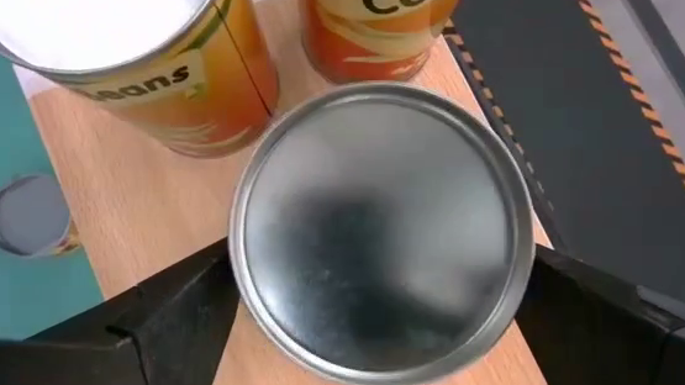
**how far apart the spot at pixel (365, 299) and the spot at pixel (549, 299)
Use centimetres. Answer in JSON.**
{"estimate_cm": 3.9}

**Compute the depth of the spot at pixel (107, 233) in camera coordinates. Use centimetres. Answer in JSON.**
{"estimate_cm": 18.6}

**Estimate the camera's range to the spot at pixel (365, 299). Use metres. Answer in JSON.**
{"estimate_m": 0.086}

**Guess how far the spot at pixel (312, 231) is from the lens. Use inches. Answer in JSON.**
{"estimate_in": 3.5}

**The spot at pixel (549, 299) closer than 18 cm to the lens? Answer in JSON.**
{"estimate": true}

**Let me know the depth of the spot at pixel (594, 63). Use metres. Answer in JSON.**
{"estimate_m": 1.258}

